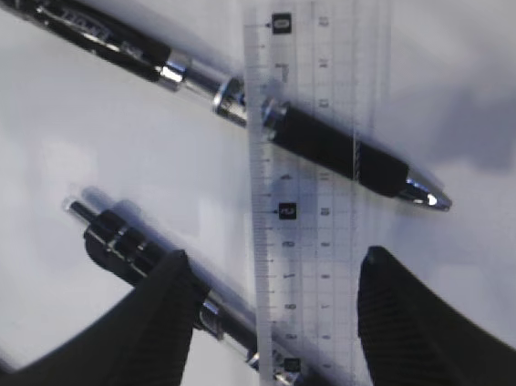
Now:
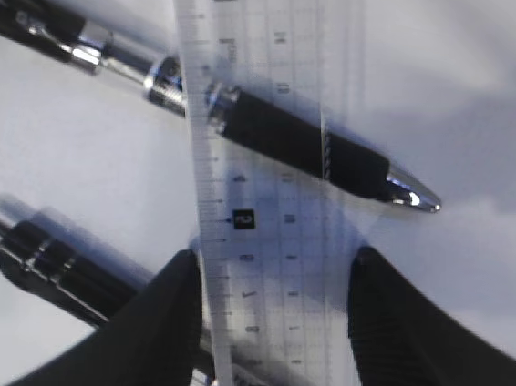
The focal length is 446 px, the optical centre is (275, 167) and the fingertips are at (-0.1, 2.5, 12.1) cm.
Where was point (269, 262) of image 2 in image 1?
[307, 248]
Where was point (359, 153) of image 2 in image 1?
[383, 159]
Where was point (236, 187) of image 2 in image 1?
[283, 184]
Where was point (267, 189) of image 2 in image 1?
[308, 186]
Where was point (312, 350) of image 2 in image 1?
[340, 327]
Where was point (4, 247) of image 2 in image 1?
[91, 230]
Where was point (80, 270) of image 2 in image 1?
[150, 253]
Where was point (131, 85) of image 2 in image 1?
[203, 100]
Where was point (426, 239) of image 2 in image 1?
[439, 233]
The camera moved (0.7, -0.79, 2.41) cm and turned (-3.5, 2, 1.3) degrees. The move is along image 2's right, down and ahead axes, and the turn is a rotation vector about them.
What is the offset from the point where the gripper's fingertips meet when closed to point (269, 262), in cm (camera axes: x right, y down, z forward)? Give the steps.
Same point in image 1: (307, 248)
Lens distortion: small
With the camera's turn undone = (307, 248) rotated by (3.5, -2, -1.3) degrees = (293, 219)
Disparity in y = 219 - 262 = -43 px
Pixels from centre = 219 - 167 = 52 px
Depth = (focal length × move down - pixels from centre × move ahead) / disparity = (446 × (-0.79) - 52 × 2.41) / (-43) = (-352.34 - 125.32) / (-43) = -477.66 / (-43) = 11.1 cm
Right of the camera = (x - centre x) × depth / focal length = (269 - 275) × 11.1 / 446 = -0.1 cm
Down from the camera = (y - centre y) × depth / focal length = (262 - 167) × 11.1 / 446 = 2.4 cm
From the fingertips = (right, down, depth) - fingertips = (-0.1, 2.4, 11.1) - (-0.1, 2.5, 12.1) = (0.0, -0.1, -1.0) cm
Between the fingers? yes
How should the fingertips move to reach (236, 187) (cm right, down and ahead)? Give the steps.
Same point in image 1: (283, 184)
Lens distortion: small
With the camera's turn undone = (283, 184) rotated by (3.5, -2, -1.3) degrees = (268, 157)
Disparity in x = 268 - 236 = 32 px
Pixels from centre = 268 - 275 = -7 px
Depth = (focal length × move right - pixels from centre × move ahead) / disparity = (446 × 0.7 - (-7) × 2.41) / 32 = (312.2 - (-16.87)) / 32 = 329.07 / 32 = 10.3 cm
Right of the camera = (x - centre x) × depth / focal length = (236 - 275) × 10.3 / 446 = -0.9 cm
Down from the camera = (y - centre y) × depth / focal length = (187 - 167) × 10.3 / 446 = 0.5 cm
From the fingertips = (right, down, depth) - fingertips = (-0.9, 0.5, 10.3) - (-0.1, 2.5, 12.1) = (-0.8, -2.0, -1.8) cm
Between the fingers? no
